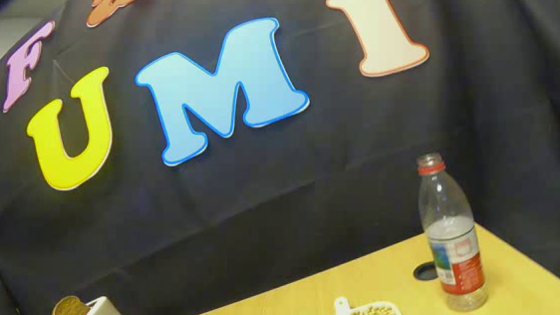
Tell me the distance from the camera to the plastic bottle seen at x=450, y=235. 29.8 cm
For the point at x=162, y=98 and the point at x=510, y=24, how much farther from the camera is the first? 22.0 cm
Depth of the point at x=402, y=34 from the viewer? 69.2 cm
